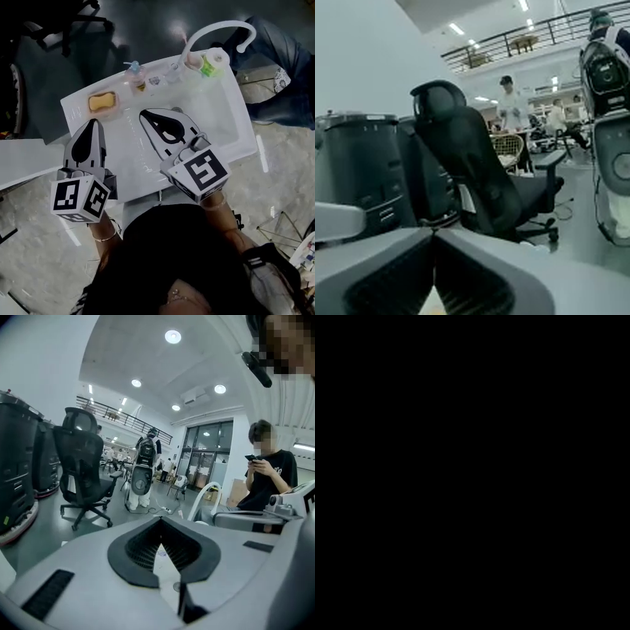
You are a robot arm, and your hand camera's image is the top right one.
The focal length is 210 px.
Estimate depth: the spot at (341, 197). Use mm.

Seen from the camera, the spot at (341, 197) lies at a depth of 969 millimeters.

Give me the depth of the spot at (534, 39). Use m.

From where the picture was taken, the spot at (534, 39) is about 5.352 meters away.

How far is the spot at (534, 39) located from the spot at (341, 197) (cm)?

The vector from the spot at (534, 39) to the spot at (341, 197) has a length of 618.3 centimeters.

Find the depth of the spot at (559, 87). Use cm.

In camera coordinates, the spot at (559, 87) has a depth of 556.8 centimeters.

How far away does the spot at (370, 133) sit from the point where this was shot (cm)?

The z-distance from the camera to the spot at (370, 133) is 112.2 centimeters.

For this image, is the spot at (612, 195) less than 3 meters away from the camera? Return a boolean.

true

